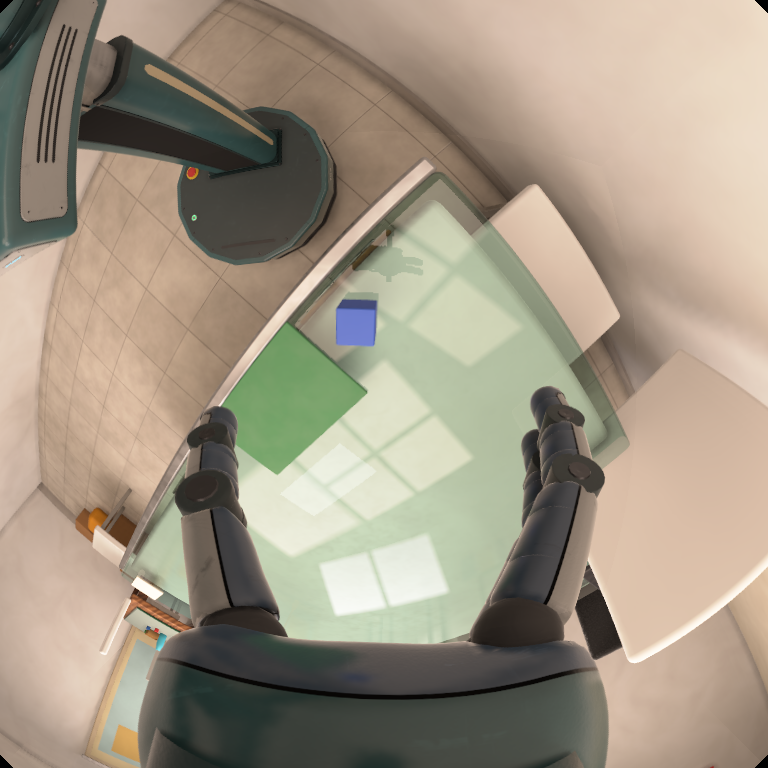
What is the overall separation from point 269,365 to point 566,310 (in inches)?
27.84

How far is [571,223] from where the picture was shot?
739 mm

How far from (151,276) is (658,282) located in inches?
71.02

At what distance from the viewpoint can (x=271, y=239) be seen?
33.83 inches

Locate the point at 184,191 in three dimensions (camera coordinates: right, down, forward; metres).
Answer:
(-0.647, -0.624, 0.771)

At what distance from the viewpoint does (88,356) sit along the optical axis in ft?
4.256

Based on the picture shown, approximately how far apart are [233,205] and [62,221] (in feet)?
2.689

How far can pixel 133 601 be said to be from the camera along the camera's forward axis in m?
1.284

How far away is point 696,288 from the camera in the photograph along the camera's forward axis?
408 millimetres

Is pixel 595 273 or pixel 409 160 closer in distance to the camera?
pixel 595 273

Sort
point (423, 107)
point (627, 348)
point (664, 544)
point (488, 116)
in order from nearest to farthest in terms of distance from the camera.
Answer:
point (664, 544) → point (488, 116) → point (423, 107) → point (627, 348)

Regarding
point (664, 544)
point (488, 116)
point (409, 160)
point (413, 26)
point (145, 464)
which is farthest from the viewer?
point (145, 464)

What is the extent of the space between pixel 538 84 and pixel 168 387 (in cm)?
179.9

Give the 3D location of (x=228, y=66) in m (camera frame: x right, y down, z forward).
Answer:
(-0.621, -1.268, 0.720)

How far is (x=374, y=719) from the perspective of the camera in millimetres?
20

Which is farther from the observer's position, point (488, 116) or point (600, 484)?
point (488, 116)

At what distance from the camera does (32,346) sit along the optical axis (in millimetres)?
1152

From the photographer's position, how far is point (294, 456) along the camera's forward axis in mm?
472

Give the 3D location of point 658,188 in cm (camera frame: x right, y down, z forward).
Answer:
(46.8, -33.3, 33.1)

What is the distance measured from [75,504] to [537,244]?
159.41 inches

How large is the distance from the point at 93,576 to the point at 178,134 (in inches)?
152.70

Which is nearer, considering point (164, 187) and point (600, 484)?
point (600, 484)

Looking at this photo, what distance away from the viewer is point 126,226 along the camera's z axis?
3.304 ft
